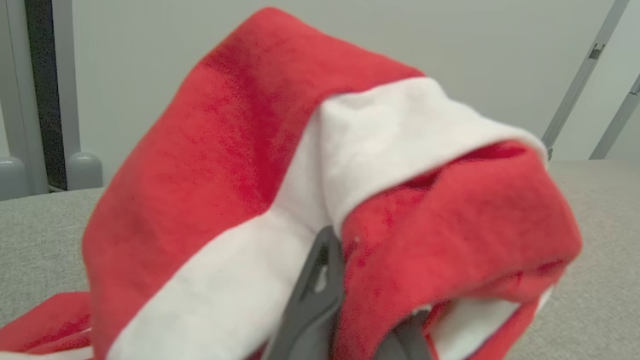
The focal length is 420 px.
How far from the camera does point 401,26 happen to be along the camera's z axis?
2.205 feet

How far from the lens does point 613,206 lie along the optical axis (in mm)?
415

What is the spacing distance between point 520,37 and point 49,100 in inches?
31.42

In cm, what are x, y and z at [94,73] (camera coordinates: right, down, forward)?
(-25.7, -12.0, 50.4)

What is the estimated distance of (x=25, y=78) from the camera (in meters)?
0.478

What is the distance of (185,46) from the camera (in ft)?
1.755

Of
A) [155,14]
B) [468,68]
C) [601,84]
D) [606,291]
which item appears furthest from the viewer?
[601,84]

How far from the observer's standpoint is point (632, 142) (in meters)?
0.868

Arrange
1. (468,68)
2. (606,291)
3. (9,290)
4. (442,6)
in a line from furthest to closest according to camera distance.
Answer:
(468,68), (442,6), (606,291), (9,290)

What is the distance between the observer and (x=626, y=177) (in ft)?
1.664

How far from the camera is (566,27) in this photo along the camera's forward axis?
874 mm

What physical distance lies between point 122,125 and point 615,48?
100.4 centimetres

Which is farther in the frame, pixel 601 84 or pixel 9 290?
pixel 601 84

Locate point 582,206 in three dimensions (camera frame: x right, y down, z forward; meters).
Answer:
(0.263, 0.026, 0.398)

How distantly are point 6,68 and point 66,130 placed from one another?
87 mm

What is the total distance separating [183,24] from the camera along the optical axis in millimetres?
521

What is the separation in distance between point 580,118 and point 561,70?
0.449 feet

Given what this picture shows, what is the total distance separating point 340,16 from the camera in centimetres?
61.3

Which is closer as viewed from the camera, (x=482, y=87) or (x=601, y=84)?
(x=482, y=87)

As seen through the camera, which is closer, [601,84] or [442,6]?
[442,6]

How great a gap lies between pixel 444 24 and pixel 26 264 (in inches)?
26.69

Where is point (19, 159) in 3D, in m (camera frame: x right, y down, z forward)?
(-0.352, -0.023, 0.511)

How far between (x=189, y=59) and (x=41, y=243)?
348 millimetres
